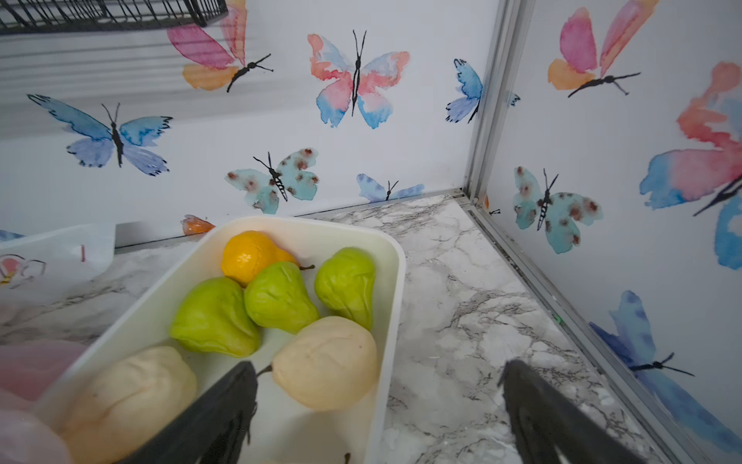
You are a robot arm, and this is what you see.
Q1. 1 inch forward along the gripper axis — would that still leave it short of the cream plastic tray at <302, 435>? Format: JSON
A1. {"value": true}

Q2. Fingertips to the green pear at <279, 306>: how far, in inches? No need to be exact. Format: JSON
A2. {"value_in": 8}

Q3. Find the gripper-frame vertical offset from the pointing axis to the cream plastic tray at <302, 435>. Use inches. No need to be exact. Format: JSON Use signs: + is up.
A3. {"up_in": -7}

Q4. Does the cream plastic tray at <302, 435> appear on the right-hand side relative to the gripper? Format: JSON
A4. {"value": false}

